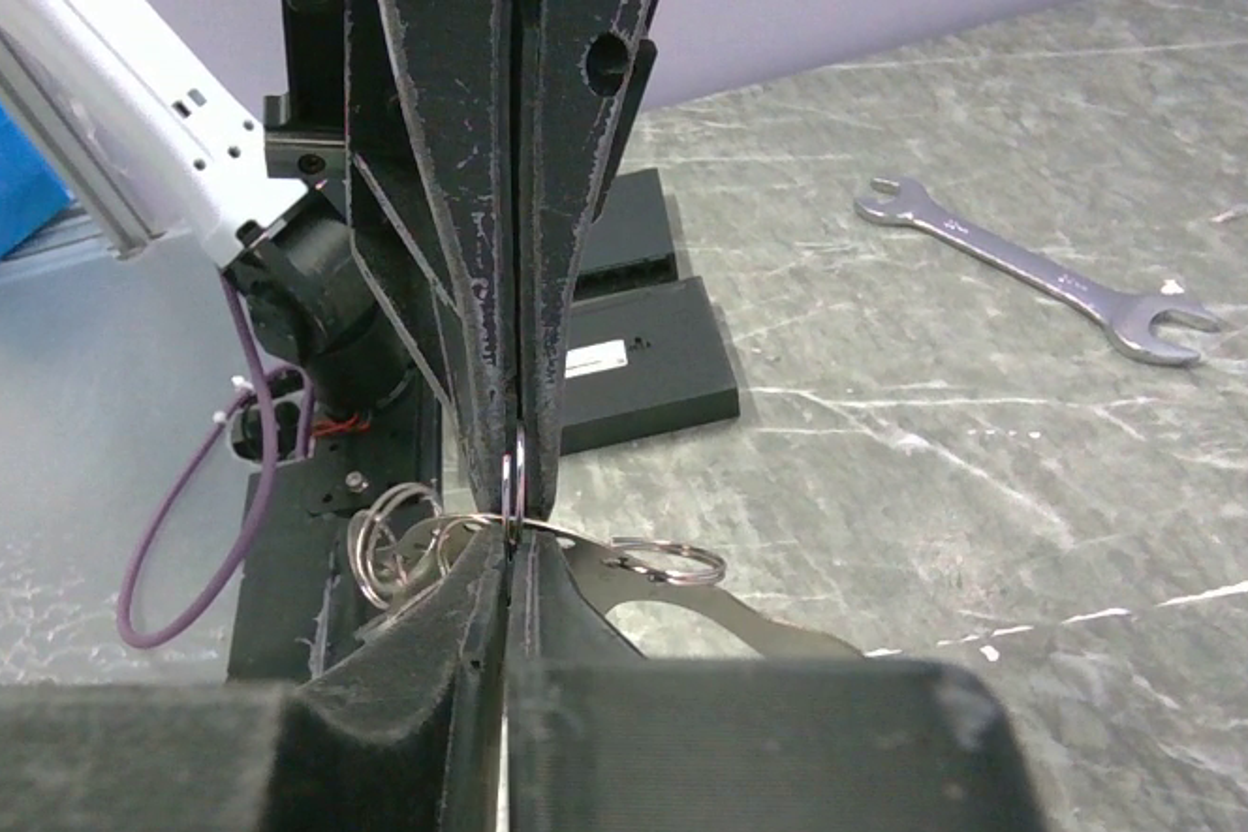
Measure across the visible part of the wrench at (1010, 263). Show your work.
Real span ≈ 19.3 cm
Opposite edges: (859, 198), (1152, 325)
Apparent span = √((1152 - 859)² + (325 - 198)²) = 319 px
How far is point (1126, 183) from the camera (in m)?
0.514
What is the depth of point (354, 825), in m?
0.045
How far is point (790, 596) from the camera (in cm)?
39.6
